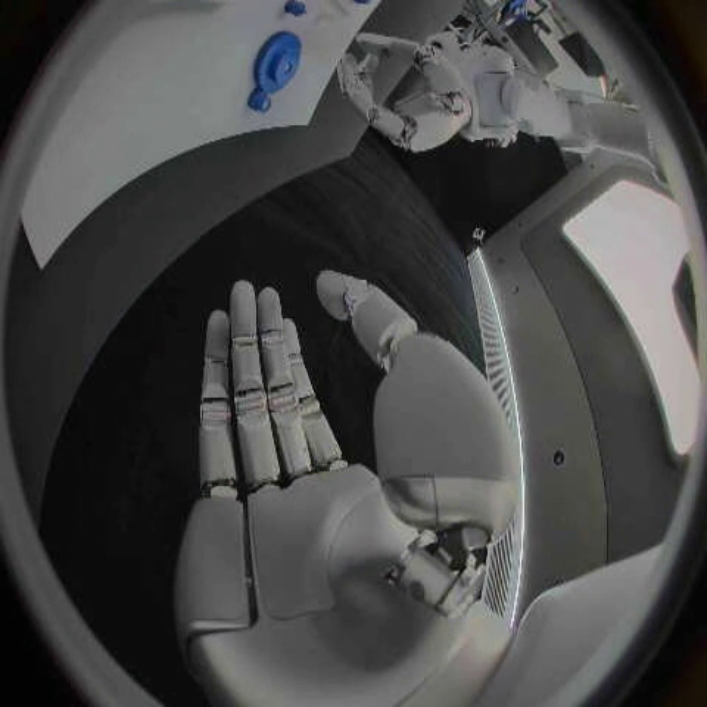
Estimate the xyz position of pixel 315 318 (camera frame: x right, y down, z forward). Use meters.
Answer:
(-0.128, -0.104, 0.775)

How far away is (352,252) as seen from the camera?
3.423ft

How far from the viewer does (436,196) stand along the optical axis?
2.418 m

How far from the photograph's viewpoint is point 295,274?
2.534ft

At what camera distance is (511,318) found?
1.902 metres

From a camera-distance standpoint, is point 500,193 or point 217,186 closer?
point 217,186

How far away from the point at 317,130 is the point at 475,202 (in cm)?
310.1

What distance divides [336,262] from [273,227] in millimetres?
331

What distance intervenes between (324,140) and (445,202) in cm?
287.4

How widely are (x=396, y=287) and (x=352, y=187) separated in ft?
2.260

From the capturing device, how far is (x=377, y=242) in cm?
123.5

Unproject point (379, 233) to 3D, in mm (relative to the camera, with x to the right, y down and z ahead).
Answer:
(214, -661, 1287)

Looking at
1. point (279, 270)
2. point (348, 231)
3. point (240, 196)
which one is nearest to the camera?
point (240, 196)

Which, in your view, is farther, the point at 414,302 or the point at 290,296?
the point at 414,302

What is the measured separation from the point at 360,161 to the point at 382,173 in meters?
0.336

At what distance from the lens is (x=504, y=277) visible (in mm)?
2129

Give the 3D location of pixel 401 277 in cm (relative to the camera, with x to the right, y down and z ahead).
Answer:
(35.9, -40.5, 129.3)

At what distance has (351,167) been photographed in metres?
1.359

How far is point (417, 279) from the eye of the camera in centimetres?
144.4

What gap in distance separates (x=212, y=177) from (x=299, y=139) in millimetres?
206

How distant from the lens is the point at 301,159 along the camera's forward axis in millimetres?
365

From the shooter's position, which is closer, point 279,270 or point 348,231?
point 279,270

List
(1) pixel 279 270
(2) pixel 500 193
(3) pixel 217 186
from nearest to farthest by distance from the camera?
(3) pixel 217 186 → (1) pixel 279 270 → (2) pixel 500 193
